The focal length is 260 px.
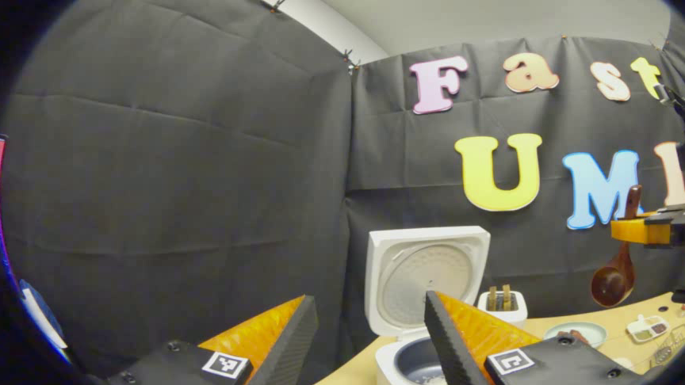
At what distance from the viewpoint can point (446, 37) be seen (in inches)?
91.07

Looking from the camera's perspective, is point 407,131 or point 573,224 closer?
point 573,224

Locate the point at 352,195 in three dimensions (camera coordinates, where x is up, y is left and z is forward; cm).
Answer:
(-1.6, -4.8, 122.4)

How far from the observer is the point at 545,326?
0.525m

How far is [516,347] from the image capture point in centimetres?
6.6

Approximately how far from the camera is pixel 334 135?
1.217 meters

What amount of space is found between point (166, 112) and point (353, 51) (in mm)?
1359

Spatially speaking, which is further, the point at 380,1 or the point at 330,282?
the point at 380,1

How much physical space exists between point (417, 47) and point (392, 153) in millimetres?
2529

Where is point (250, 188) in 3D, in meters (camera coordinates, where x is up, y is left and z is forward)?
(0.013, 0.318, 0.836)

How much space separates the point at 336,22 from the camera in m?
2.175

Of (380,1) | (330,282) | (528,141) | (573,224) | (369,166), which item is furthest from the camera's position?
(380,1)

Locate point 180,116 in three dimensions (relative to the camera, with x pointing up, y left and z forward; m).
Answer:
(0.256, 0.504, 0.629)

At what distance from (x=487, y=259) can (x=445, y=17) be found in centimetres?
280.0

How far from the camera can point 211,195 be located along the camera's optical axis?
71.7 cm

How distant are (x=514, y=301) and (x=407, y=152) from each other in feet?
2.719

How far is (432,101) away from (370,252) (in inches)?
38.65

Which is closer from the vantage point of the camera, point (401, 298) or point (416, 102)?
point (401, 298)

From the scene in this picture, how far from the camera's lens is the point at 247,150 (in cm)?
83.3

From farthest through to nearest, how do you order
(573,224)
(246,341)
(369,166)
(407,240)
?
(369,166) → (573,224) → (407,240) → (246,341)

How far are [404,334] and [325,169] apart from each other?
2.783 feet

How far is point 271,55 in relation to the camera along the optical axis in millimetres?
912

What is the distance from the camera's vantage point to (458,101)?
1.005 meters
